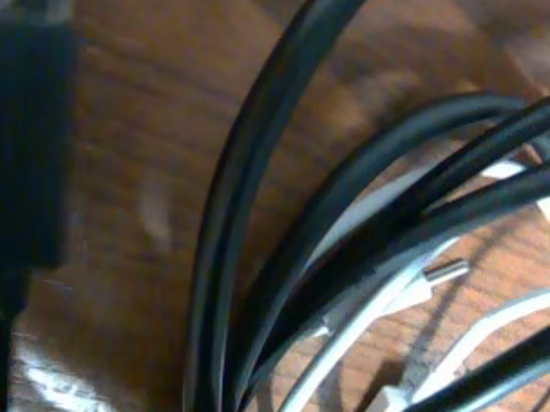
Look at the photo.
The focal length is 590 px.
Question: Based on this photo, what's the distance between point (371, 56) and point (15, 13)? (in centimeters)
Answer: Around 4.6 cm

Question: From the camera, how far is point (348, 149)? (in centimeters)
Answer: Around 8.9 cm

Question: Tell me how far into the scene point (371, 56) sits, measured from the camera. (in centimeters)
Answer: Around 8.4 cm

